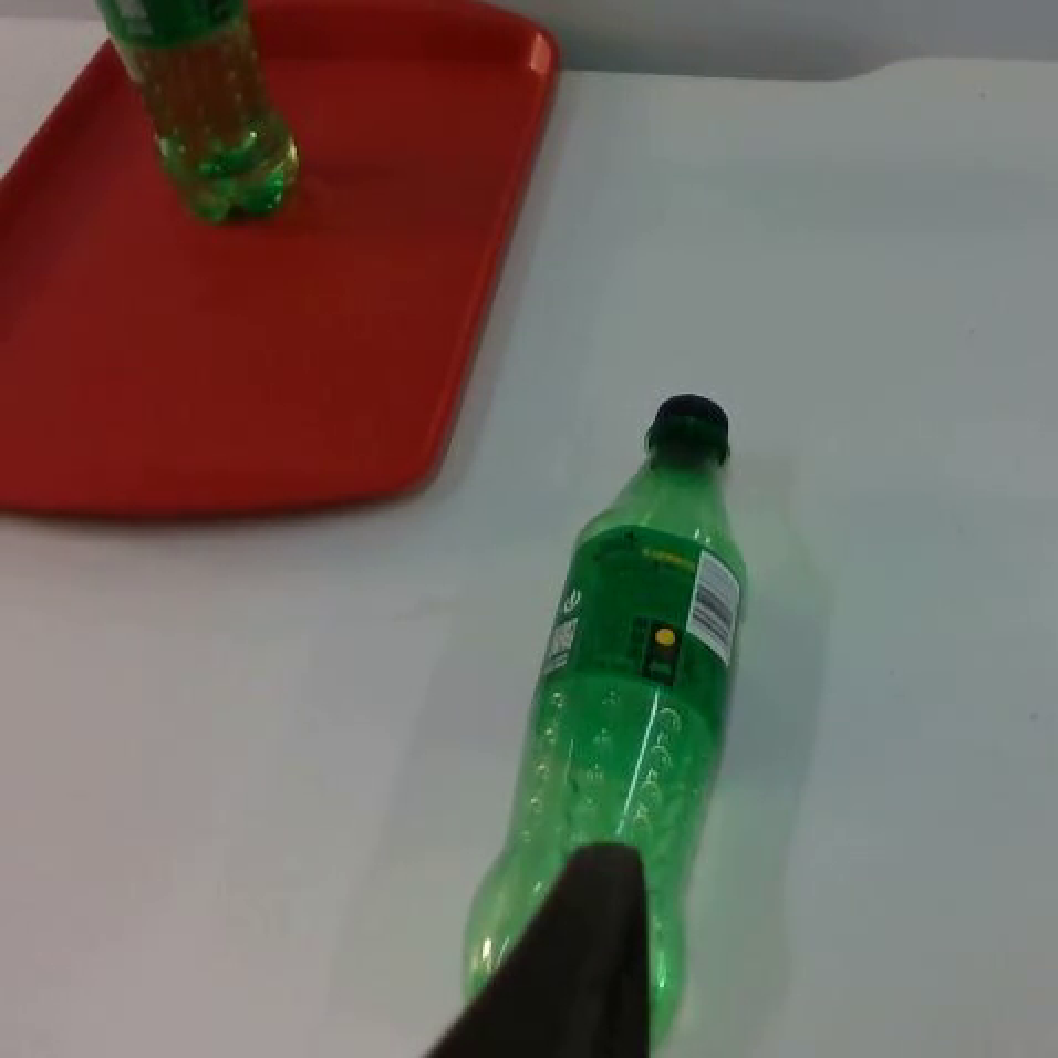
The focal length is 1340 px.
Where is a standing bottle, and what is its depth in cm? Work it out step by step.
Position in the image: (202, 109)
Endpoints: (148, 117), (262, 79)
Span in the image = sqrt((262 - 148)^2 + (117 - 79)^2) = 120 px
Physical span: about 5.3 cm
Depth = focal length * physical span / span in the image = 1340 * 5.3 / 120 = 59.2 cm
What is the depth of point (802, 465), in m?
0.54
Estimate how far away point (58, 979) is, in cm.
41.5
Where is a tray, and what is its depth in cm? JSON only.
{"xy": [246, 328], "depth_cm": 60.5}
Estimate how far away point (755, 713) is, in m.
0.46
